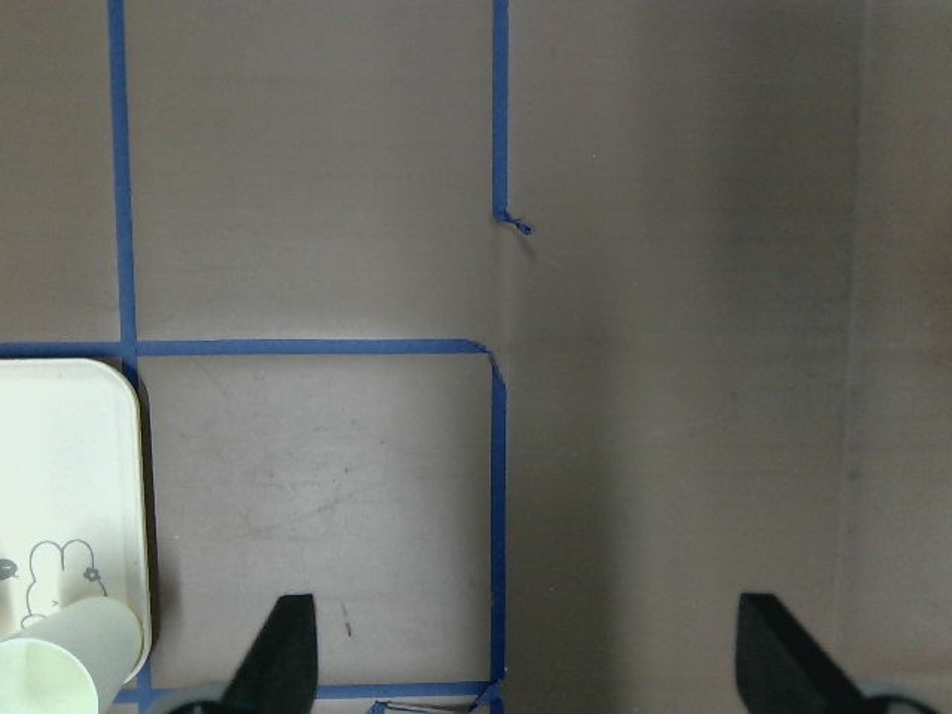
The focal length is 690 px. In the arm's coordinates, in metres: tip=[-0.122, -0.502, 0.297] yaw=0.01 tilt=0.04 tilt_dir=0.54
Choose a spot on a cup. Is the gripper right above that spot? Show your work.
Cup: at (94, 661)
Spot straight below the gripper: (482, 409)
Gap right in the picture: about -0.222 m
Gap up in the picture: about -0.127 m
Picture right, in the arm's axes = (cos(yaw), sin(yaw)) = (cos(0.01), sin(0.01)) = (1.000, 0.010)
Picture up, in the arm's axes = (-sin(yaw), cos(yaw)) = (-0.010, 1.000)
Move = gap right * picture right + gap up * picture up = -0.222 * (1.000, 0.010) + (-0.127) * (-0.010, 1.000) = (-0.221, -0.129) m
New position = tip + move = (-0.122, -0.502) + (-0.221, -0.129) = (-0.343, -0.631) m
Length of the move = sqrt((-0.221)^2 + (-0.129)^2) = 0.256 m
Lined up (within 0.02 m)? 0.256 >= 0.02, so no
